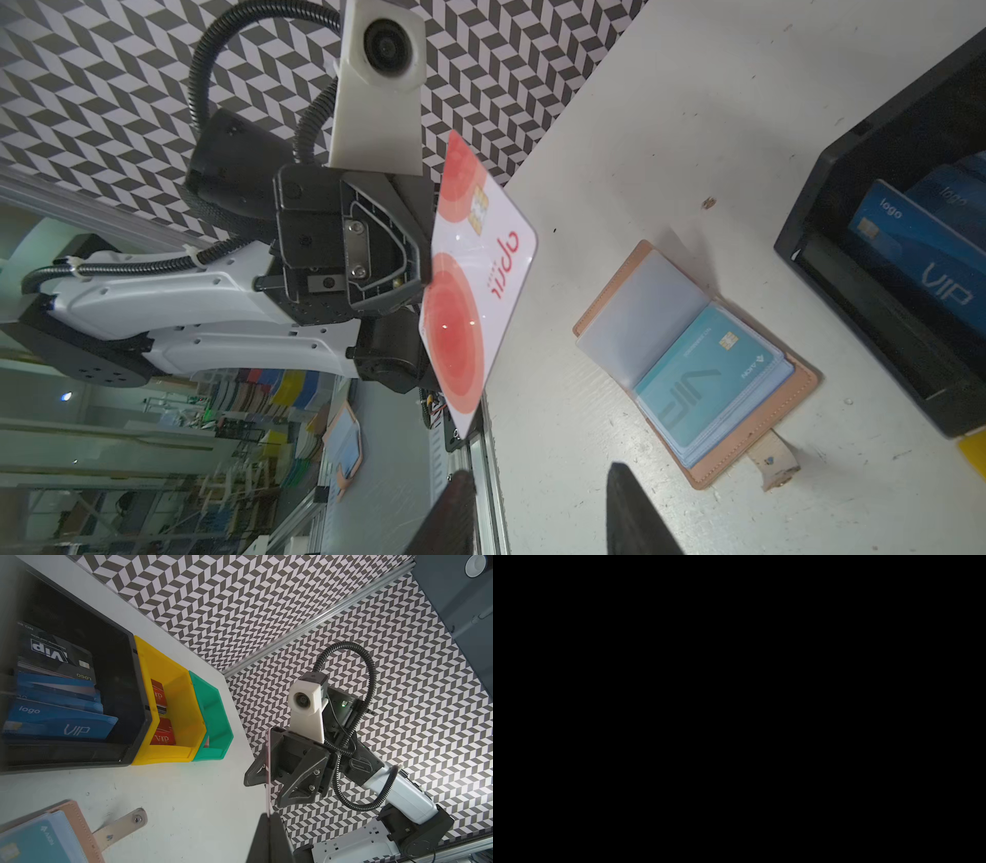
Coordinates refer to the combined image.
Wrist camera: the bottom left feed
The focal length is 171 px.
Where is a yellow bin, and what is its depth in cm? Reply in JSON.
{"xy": [165, 753], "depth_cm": 28.9}
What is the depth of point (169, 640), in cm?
54.7
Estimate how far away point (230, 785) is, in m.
0.521
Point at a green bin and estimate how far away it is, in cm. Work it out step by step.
Pixel: (210, 753)
Edge pixels: (210, 684), (213, 759)
Apparent span = √((213 - 210)² + (759 - 684)²) = 75 px
True span ≈ 19.0 cm
Distance = focal length · true span / apparent span = 171 · 19.0 / 75 = 43.3 cm
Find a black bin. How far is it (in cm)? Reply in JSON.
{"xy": [66, 757], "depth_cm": 17.4}
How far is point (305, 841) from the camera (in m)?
0.775
